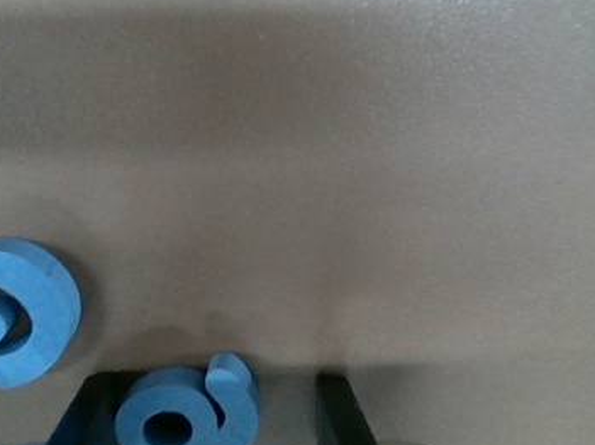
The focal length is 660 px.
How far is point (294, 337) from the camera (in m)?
0.149
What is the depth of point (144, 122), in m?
0.139
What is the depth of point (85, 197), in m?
0.142
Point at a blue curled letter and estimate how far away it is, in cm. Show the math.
Location: (189, 415)
Edge pixels: (116, 437), (258, 400)
Span in pixels = √((258 − 116)² + (437 − 400)²) = 147 px
True span ≈ 3.3 cm
Distance from the camera = focal length × true span / span in pixels = 660 × 3.3 / 147 = 14.8 cm
